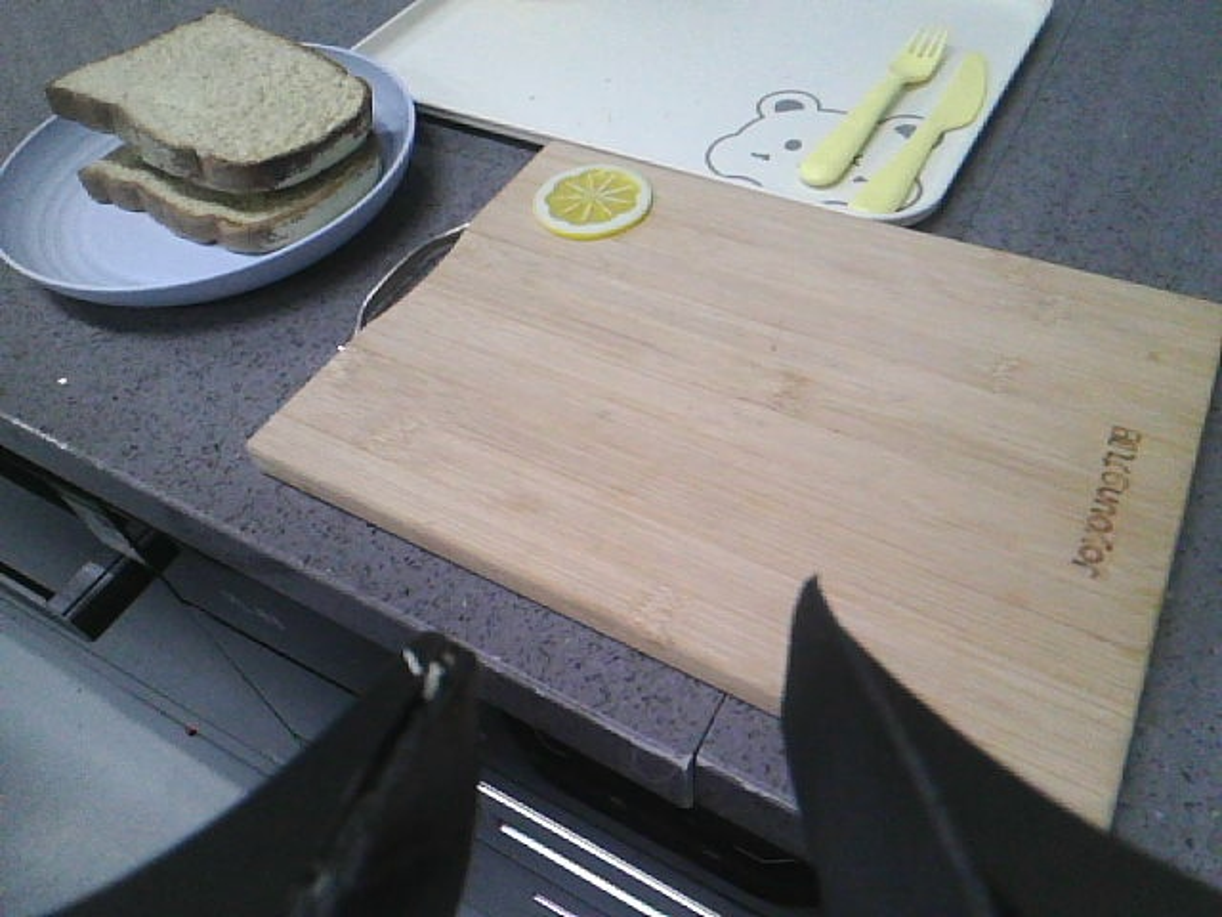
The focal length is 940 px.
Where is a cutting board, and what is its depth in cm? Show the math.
Pixel: (745, 396)
Edges: (332, 359), (1170, 567)
Size in the image = √((1170 − 332)² + (567 − 359)²) = 863 px
True size ≈ 32.9 cm
Distance = focal length × true size / size in the image = 940 × 32.9 / 863 = 35.8 cm
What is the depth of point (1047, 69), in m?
0.544
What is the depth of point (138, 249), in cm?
49.4
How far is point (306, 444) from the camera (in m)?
0.380
